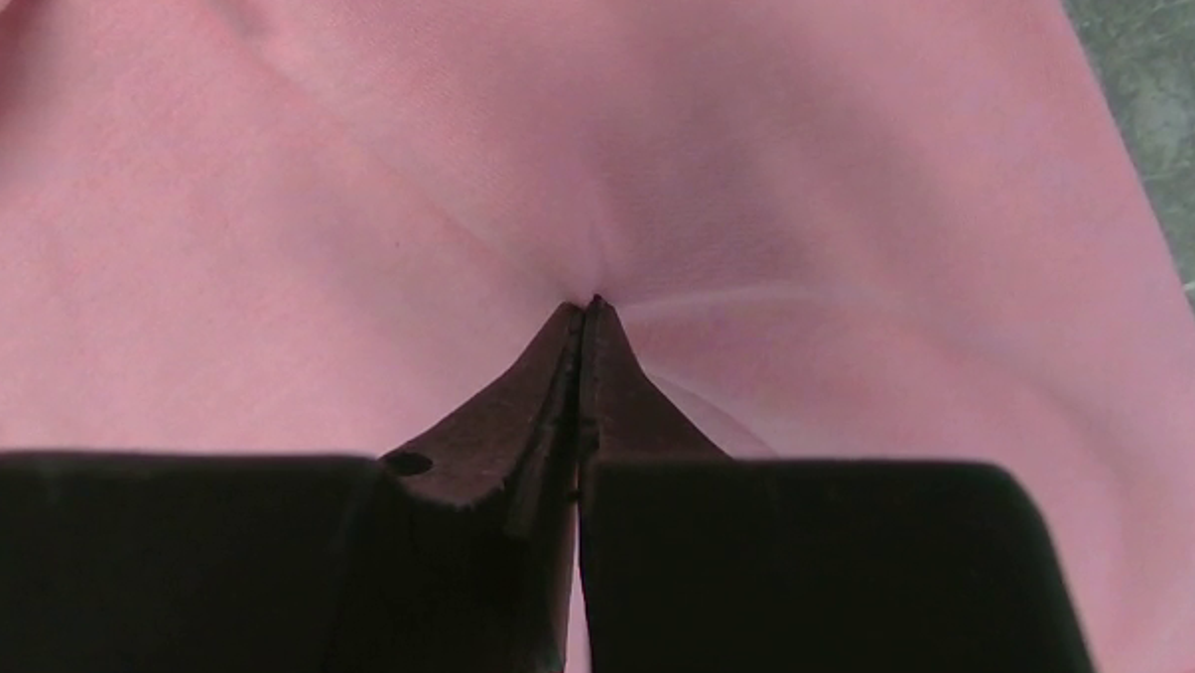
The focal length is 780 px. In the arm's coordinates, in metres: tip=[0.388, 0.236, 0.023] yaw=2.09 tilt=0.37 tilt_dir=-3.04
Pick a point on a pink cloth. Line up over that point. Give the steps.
Pink cloth: at (588, 197)
Going straight down, the gripper lands at: (583, 311)
Gap right in the image: about 0.002 m
Gap up in the image: about 0.025 m
Image right, in the arm's axes = (cos(yaw), sin(yaw)) = (cos(2.09), sin(2.09)) = (-0.496, 0.868)
Image up, in the arm's axes = (-sin(yaw), cos(yaw)) = (-0.868, -0.496)
Move = gap right * image right + gap up * image up = 0.002 * (-0.496, 0.868) + 0.025 * (-0.868, -0.496) = (-0.023, -0.011) m
Target = tip + move = (0.388, 0.236) + (-0.023, -0.011) = (0.365, 0.225) m
Distance to move = sqrt((-0.023)^2 + (-0.011)^2) = 0.025 m
Lined up before moving (within 0.02 m)? 0.025 >= 0.02, so no
